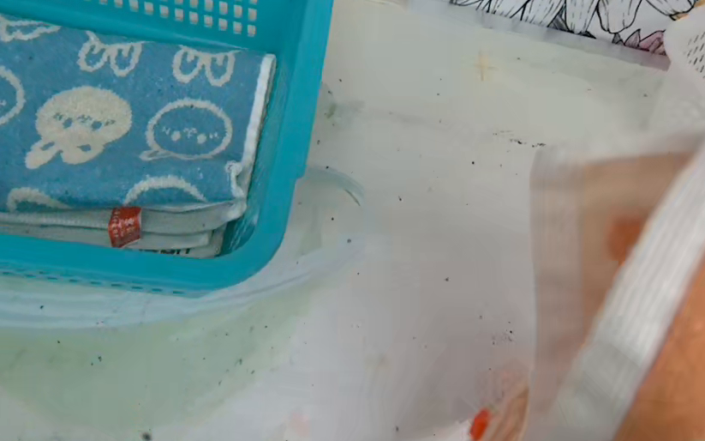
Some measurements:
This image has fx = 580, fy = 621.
**Question:** How far back from the lens is the point at (245, 376)? Round it. Write numbers in words.
**Answer:** Thirty-six centimetres

**Question:** Which lies at the greater depth: the point at (265, 174) or the point at (330, 297)?
**Answer:** The point at (330, 297)

**Question:** How far are the point at (434, 437) and the point at (404, 344) from each other? Round it. Write numbers in words.
**Answer:** Five centimetres

**Question:** How far from the camera would you say the point at (193, 431) is? Round it. Write numbers in words.
**Answer:** Thirty-five centimetres

**Question:** Is the point at (434, 437) at less than 60 centimetres from the camera? Return a boolean.
**Answer:** True

**Question:** Give the depth of the point at (404, 344) relative to the camera. Round it. Write numbers in words.
**Answer:** Thirty-eight centimetres

